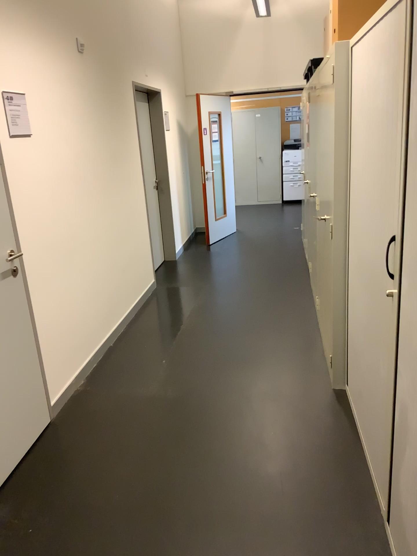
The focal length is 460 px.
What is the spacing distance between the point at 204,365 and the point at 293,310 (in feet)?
3.85

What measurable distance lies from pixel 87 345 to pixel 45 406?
677mm

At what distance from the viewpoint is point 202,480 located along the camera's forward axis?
2.12 metres

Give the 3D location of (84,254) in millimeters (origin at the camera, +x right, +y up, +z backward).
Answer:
(-845, 122, -3176)

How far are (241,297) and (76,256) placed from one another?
186 centimetres

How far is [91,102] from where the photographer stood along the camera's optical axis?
3.37 meters

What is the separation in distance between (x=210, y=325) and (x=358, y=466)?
1881mm

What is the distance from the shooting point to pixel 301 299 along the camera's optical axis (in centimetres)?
425

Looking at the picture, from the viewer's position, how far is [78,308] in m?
3.06

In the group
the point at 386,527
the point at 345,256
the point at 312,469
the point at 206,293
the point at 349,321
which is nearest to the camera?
the point at 386,527

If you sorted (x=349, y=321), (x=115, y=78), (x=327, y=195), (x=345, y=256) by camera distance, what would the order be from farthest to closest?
(x=115, y=78) > (x=327, y=195) > (x=345, y=256) > (x=349, y=321)

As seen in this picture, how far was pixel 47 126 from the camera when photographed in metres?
2.69

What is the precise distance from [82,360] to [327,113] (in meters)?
2.28

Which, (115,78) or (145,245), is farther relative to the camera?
(145,245)

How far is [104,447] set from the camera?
93.9 inches

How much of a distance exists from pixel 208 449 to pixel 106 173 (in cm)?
225

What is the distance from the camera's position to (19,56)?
95.0 inches

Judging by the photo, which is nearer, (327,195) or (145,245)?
(327,195)

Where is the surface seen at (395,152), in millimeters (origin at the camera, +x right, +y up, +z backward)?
(595, 380, -1463)

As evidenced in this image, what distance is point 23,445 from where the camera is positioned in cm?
232

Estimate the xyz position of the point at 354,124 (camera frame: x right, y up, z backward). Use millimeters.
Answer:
(673, 680, -2121)

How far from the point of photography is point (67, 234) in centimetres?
292

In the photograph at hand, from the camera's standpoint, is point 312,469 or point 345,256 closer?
point 312,469
